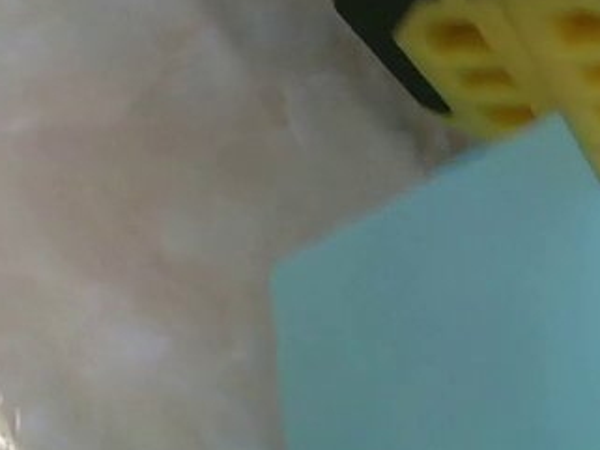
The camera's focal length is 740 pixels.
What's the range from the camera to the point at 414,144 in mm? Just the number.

190

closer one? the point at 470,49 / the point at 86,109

point at 470,49

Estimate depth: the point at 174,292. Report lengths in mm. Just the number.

155

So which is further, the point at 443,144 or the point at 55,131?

point at 443,144

